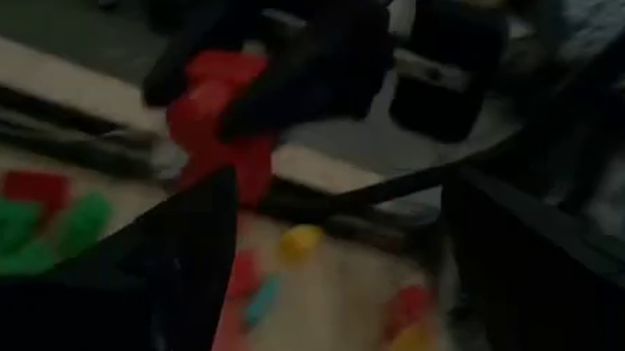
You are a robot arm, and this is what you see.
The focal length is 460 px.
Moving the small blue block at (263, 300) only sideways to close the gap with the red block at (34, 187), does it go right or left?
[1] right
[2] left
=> 2
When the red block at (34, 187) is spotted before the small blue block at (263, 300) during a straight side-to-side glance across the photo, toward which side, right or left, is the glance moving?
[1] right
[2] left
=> 1
